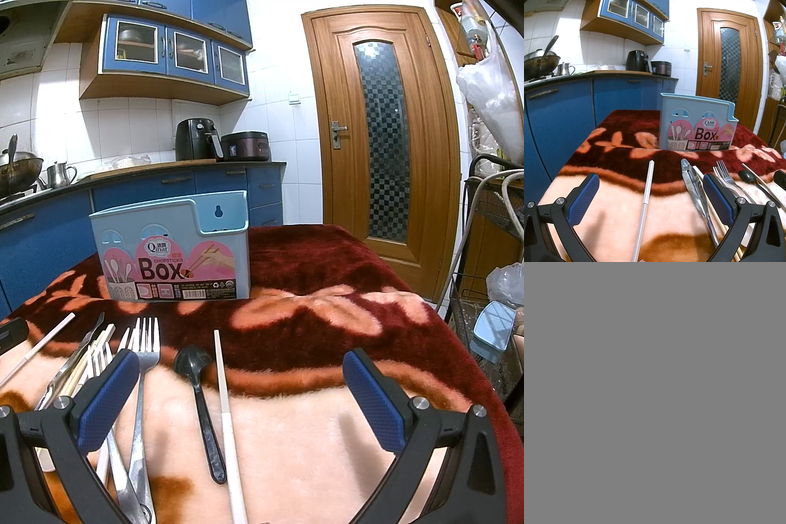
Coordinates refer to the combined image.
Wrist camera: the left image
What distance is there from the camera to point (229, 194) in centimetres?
28.8

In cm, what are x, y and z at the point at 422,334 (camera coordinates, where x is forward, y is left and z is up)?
(18.0, -14.6, -6.1)

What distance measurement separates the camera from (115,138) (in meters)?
1.06

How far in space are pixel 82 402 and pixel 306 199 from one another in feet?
5.35

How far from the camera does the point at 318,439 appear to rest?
0.11 meters

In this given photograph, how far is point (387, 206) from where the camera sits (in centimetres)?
130.8

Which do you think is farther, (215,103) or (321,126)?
(215,103)

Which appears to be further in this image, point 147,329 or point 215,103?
point 215,103

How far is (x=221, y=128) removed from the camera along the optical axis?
170.7 centimetres

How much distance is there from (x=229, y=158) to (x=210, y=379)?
148.8 cm

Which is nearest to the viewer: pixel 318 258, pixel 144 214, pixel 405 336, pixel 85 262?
pixel 405 336

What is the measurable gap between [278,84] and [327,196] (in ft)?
2.78

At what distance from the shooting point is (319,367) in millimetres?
161

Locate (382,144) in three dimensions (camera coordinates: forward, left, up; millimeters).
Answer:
(1190, -708, 685)

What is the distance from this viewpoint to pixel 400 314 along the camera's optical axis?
21.4cm

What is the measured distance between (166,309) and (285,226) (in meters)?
0.37

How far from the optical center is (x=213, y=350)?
0.18 m
